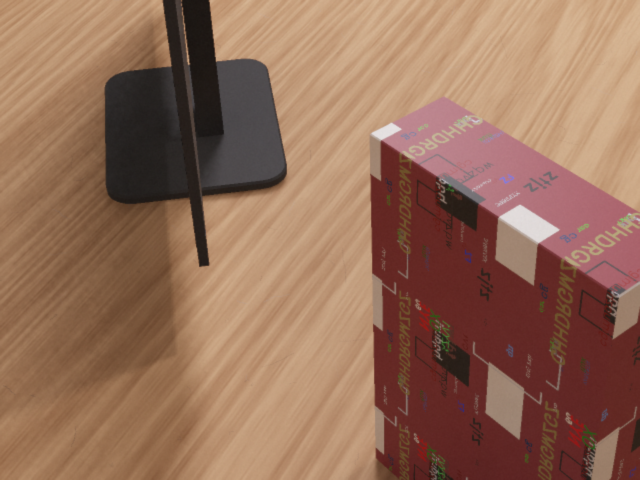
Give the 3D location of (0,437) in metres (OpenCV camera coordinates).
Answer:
(-0.240, 0.149, 0.944)

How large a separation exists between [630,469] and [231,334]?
1.269 feet

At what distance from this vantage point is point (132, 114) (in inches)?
49.30

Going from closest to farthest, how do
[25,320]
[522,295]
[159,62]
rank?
[522,295] < [25,320] < [159,62]

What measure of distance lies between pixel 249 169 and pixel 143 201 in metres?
0.103

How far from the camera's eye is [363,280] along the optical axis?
106.3cm

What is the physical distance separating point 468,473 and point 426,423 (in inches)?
1.68

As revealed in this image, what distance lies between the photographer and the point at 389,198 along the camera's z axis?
2.433 ft

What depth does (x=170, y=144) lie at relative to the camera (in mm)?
1210

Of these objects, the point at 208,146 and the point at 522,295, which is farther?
the point at 208,146

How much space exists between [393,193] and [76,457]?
0.348 metres

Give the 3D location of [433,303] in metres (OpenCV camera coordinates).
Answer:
(0.068, 0.038, 0.754)

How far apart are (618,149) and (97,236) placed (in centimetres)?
49.4

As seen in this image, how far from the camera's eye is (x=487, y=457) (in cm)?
78.4

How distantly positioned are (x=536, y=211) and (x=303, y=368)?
0.363 m

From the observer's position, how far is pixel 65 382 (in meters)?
0.985

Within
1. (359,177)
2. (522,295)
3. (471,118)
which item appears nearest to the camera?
(522,295)

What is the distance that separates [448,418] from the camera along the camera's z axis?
31.54 inches

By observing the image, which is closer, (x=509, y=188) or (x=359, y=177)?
(x=509, y=188)

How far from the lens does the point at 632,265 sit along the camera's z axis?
63.1cm

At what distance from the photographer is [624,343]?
643mm

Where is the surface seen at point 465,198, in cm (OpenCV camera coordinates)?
(7.9, -2.3, 68.0)

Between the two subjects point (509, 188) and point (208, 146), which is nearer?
point (509, 188)
